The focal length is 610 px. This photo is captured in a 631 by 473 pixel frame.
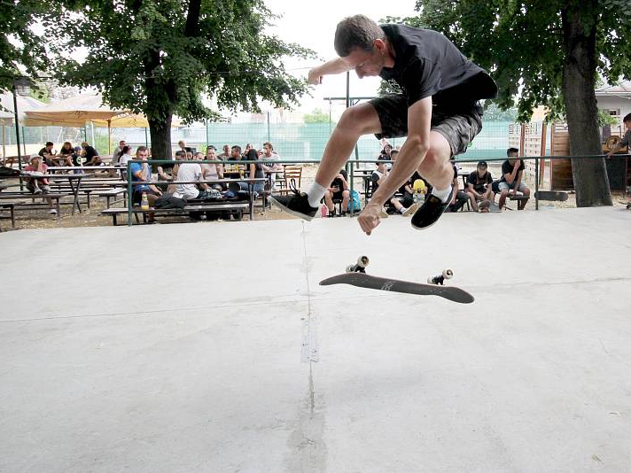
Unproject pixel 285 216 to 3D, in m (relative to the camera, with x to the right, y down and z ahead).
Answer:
(-0.62, -0.42, 12.77)

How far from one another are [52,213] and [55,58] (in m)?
5.43

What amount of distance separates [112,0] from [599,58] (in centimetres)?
1173

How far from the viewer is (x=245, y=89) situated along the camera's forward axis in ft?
56.3

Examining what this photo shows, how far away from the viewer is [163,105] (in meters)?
15.0

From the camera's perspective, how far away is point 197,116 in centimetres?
1881

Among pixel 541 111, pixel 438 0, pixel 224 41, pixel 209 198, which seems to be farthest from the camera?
pixel 541 111

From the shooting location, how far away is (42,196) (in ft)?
37.4

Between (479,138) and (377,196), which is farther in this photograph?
(479,138)

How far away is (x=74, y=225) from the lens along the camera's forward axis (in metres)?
11.5

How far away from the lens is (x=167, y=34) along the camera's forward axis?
584 inches

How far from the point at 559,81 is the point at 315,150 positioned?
40.2 ft

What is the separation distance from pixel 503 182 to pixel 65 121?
62.6 feet

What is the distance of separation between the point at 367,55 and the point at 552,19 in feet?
33.6

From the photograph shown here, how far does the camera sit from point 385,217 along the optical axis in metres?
9.50

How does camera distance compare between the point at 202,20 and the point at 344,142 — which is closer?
the point at 344,142

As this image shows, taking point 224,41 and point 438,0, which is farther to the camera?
point 224,41

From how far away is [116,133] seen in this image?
127 ft

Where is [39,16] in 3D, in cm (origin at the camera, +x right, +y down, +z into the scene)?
(-706, -564, 1555)

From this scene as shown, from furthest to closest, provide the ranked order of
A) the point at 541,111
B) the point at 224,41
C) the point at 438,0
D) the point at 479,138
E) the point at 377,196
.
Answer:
the point at 541,111, the point at 479,138, the point at 224,41, the point at 438,0, the point at 377,196

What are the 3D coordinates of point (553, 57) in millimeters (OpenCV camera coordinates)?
(4836, -3648, 12366)

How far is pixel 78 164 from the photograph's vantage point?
21144 millimetres

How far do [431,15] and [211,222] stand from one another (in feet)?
21.7
